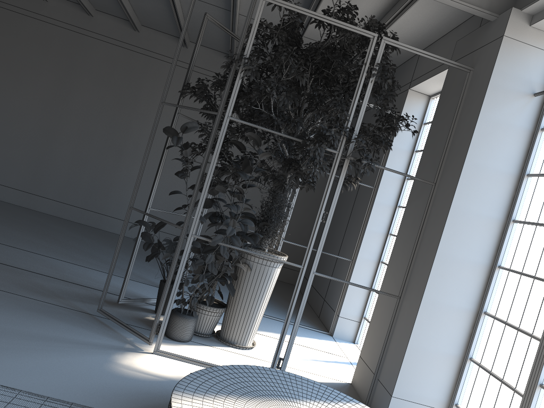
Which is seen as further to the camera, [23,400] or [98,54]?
[98,54]

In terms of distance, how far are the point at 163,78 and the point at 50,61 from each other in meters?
2.29

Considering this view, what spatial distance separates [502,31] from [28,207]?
29.9ft

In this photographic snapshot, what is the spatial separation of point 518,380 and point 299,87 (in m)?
3.30

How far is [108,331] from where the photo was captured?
4.49 metres

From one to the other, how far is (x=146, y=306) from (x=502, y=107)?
4.34m

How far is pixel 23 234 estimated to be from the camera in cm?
732

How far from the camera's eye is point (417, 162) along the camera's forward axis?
21.9 feet

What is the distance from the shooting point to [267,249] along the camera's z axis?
17.3 ft

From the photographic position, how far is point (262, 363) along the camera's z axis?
193 inches

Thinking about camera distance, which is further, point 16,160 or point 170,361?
point 16,160

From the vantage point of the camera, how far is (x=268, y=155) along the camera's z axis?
13.6ft

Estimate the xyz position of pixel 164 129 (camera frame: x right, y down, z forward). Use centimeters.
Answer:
(-98, -67, 428)

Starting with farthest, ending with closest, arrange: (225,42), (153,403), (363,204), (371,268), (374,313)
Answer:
1. (225,42)
2. (363,204)
3. (371,268)
4. (374,313)
5. (153,403)

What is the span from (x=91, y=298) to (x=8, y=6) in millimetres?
7383

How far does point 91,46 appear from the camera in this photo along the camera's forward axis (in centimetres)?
972

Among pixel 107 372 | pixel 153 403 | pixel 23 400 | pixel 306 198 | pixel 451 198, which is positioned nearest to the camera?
pixel 23 400

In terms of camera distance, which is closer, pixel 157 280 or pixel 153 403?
pixel 153 403

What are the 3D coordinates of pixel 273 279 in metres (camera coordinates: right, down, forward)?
(0.02, 0.83, 5.18)

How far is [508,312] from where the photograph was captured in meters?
3.84

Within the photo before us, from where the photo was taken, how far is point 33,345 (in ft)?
12.3

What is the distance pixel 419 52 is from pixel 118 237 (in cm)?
719

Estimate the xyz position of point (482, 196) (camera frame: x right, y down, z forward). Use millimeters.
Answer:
(1844, -63, 4134)
